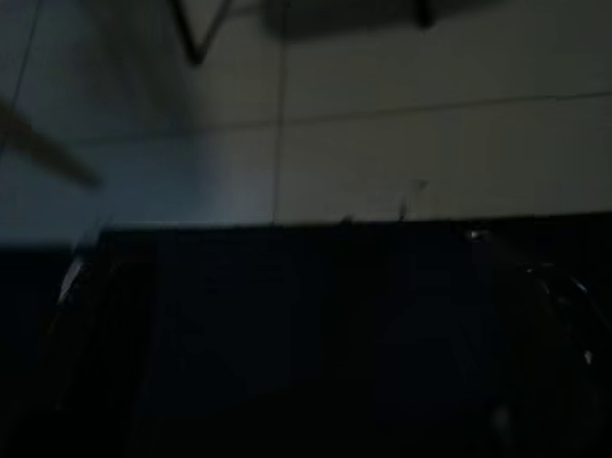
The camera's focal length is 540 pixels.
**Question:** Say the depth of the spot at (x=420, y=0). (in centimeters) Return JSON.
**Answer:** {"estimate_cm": 84.4}

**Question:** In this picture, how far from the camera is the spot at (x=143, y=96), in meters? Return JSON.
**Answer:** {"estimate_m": 0.942}

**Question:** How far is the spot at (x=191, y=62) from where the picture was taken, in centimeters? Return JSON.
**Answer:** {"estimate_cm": 94.1}

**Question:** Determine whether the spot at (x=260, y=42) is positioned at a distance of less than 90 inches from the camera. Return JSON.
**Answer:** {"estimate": true}

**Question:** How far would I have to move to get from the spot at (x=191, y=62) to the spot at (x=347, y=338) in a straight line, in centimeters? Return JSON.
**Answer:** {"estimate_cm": 55.9}

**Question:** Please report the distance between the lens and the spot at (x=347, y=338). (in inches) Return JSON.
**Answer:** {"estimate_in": 28.6}

